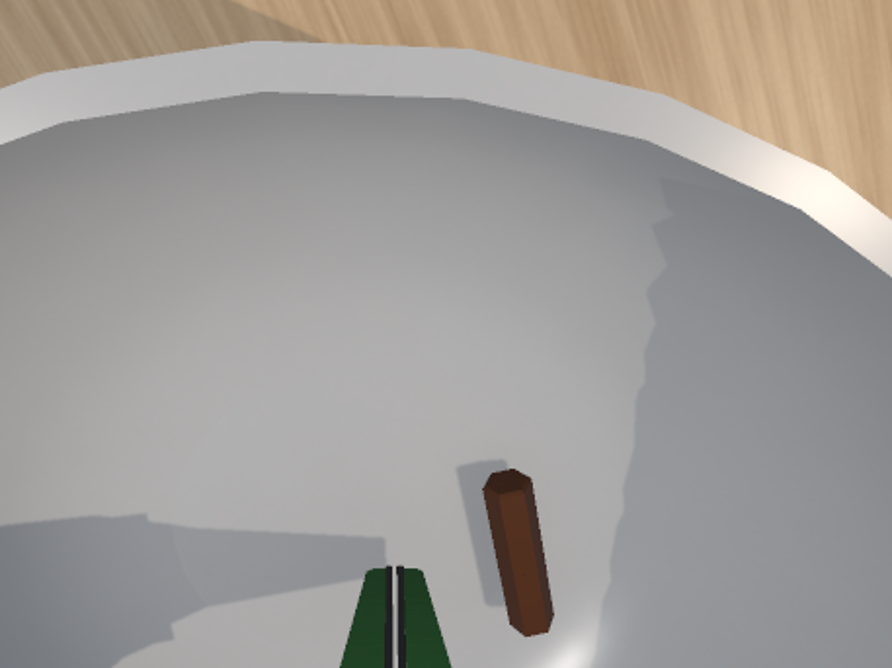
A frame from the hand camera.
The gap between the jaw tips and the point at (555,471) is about 3.3cm.
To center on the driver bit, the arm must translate right.
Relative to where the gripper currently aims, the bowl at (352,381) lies 0.7cm to the left and 3.5cm up.
